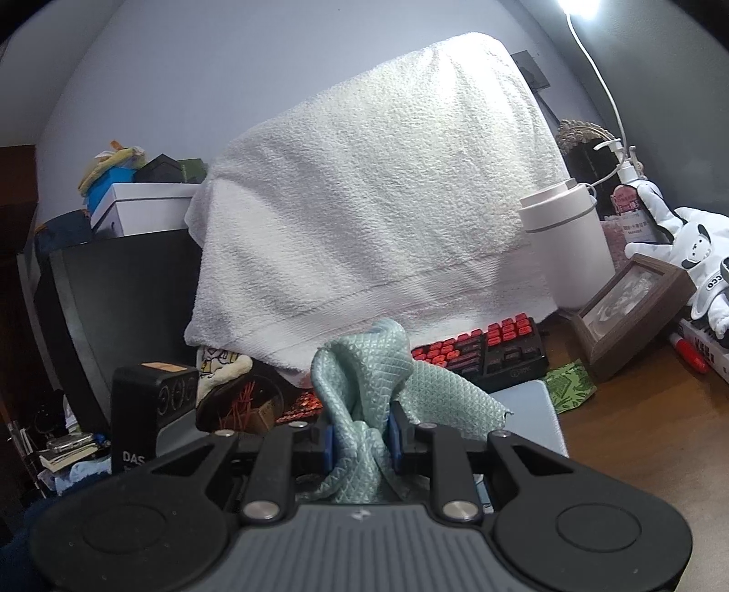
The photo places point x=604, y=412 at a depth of 7.7 inches.
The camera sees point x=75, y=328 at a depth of 14.2 inches.
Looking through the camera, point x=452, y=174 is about 16.2 inches away.
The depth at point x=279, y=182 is 18.0 inches.
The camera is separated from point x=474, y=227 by 16.2 inches.
